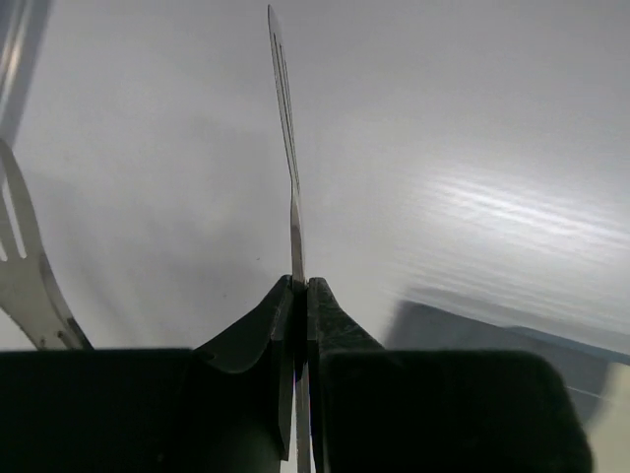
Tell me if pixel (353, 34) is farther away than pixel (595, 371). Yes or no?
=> yes
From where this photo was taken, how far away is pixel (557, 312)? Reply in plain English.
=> 21.2 centimetres from the camera.
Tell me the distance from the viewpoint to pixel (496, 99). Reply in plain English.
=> I'd estimate 21.7 centimetres.
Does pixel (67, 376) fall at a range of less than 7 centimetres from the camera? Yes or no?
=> yes
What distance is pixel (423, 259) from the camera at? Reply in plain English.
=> It's 22.0 centimetres away.
